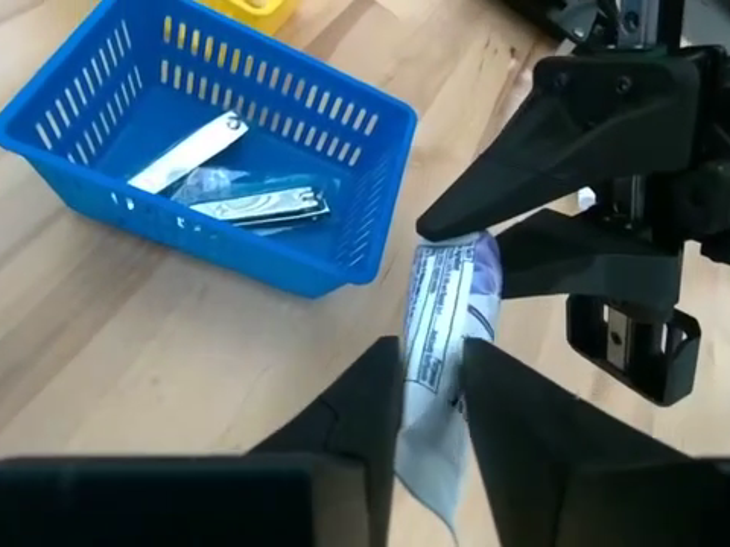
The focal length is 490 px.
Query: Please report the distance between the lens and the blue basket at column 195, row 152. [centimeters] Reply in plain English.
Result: The blue basket at column 195, row 152 has a depth from the camera of 25 cm.
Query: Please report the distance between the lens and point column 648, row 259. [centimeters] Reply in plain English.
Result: Point column 648, row 259 has a depth from the camera of 15 cm.
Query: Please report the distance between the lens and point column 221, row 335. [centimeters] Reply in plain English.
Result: Point column 221, row 335 has a depth from the camera of 23 cm.
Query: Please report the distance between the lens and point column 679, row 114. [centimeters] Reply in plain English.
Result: Point column 679, row 114 has a depth from the camera of 13 cm.
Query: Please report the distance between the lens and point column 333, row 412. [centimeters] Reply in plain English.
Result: Point column 333, row 412 has a depth from the camera of 7 cm.
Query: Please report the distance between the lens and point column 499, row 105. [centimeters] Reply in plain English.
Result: Point column 499, row 105 has a depth from the camera of 38 cm.
